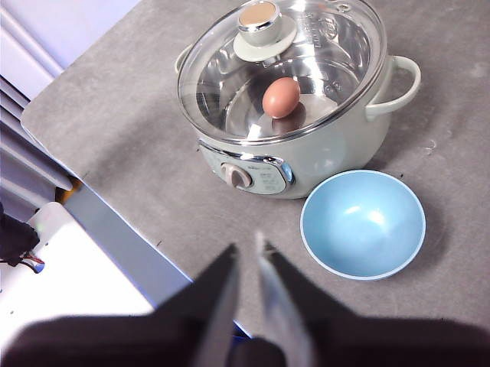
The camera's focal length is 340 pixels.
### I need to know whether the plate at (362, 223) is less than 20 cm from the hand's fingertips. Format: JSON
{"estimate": false}

